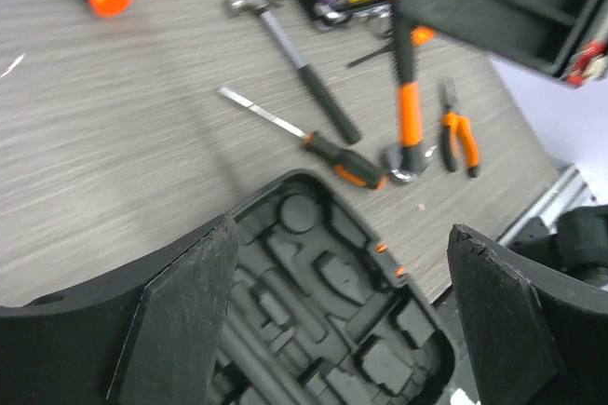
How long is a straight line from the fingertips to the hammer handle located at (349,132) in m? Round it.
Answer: 0.33 metres.
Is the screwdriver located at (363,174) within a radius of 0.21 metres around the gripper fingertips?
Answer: No.
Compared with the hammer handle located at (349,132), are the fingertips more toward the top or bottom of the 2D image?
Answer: Bottom.
